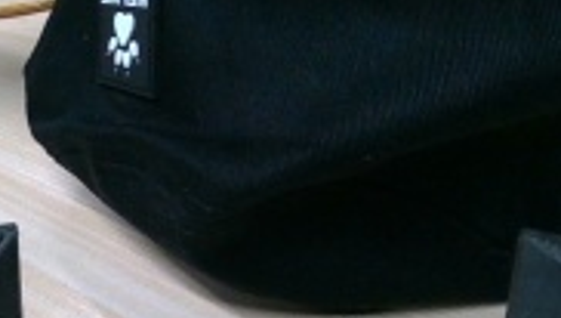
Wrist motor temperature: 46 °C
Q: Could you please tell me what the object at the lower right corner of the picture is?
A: It appears to be one of the gripper's dark fingers.
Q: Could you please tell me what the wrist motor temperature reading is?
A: It is 46 °C.
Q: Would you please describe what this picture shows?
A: A black fabric item with a small patch bearing a white design rests on a light wooden surface, with dark gripper fingers visible at the lower corners.
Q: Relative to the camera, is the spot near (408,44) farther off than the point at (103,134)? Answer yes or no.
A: No.
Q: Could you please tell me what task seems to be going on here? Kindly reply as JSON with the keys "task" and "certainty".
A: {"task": "possibly approaching or handling a black fabric item with the gripper", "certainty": "low"}
